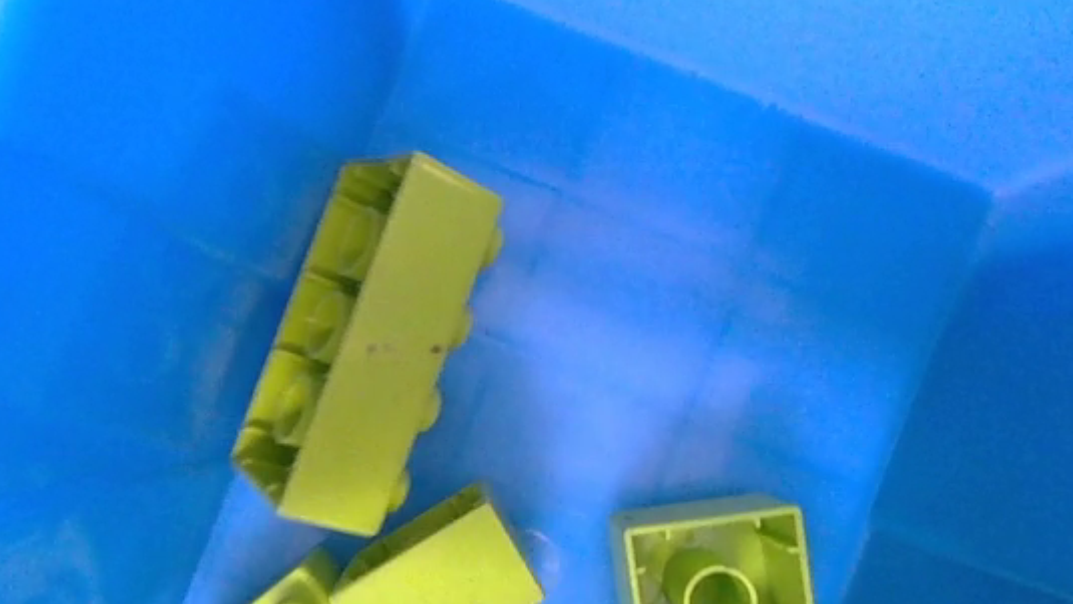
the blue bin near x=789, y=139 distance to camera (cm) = 16
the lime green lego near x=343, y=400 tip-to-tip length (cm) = 6
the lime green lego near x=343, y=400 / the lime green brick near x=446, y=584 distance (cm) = 4
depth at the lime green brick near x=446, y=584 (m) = 0.13
